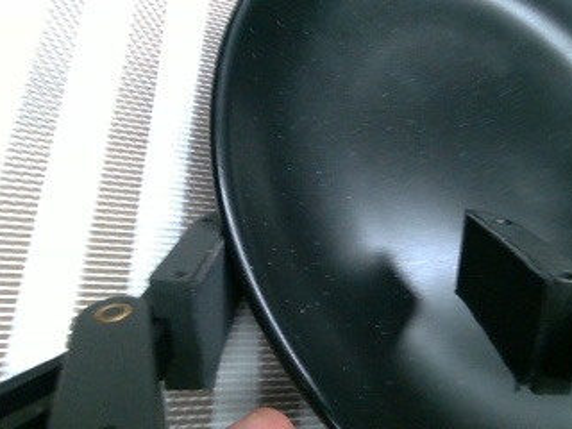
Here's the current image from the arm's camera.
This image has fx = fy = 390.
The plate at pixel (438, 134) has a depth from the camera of fourteen centimetres.
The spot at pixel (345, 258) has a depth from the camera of ten centimetres.
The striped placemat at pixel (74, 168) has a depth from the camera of eleven centimetres.
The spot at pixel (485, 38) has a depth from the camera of seventeen centimetres.
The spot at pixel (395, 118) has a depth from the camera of thirteen centimetres.
